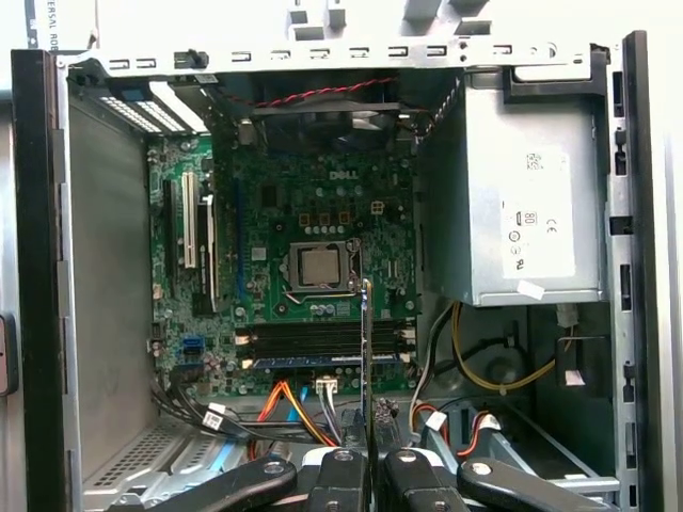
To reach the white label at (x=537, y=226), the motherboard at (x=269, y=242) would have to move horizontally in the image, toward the right.
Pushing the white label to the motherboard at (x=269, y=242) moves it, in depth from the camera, farther
